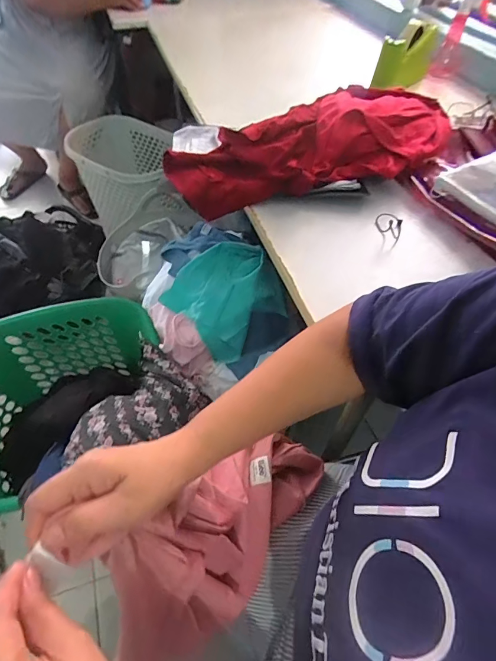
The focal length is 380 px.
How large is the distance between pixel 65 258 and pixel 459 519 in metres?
1.084

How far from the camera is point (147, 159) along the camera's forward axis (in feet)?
4.742

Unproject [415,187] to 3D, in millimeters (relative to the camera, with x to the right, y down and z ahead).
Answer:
(271, -230, 619)

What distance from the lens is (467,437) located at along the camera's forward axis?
0.810 feet

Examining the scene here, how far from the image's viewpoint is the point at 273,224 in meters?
0.574

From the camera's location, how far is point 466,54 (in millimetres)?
954

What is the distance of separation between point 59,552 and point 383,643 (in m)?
0.215

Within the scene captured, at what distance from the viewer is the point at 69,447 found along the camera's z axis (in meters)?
0.603

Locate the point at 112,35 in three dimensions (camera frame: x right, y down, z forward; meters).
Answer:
(-0.433, -0.943, 1.224)

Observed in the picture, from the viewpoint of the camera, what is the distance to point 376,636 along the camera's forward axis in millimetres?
226

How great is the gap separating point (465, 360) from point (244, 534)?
302 millimetres

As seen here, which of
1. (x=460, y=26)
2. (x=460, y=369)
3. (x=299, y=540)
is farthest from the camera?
(x=460, y=26)

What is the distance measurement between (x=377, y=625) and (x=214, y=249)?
0.648m

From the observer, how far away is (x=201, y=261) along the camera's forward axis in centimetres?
77.2

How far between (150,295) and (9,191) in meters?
1.294

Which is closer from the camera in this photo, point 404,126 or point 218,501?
point 218,501

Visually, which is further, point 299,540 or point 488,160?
point 488,160

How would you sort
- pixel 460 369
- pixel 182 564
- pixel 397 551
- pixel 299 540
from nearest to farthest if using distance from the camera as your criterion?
pixel 397 551 → pixel 460 369 → pixel 182 564 → pixel 299 540

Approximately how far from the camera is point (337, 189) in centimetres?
62.2

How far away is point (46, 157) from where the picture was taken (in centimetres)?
177.0

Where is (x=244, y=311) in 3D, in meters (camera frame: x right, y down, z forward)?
(-0.007, -0.036, 0.737)

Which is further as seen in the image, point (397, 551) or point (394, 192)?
point (394, 192)

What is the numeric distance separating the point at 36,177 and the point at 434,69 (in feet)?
5.389
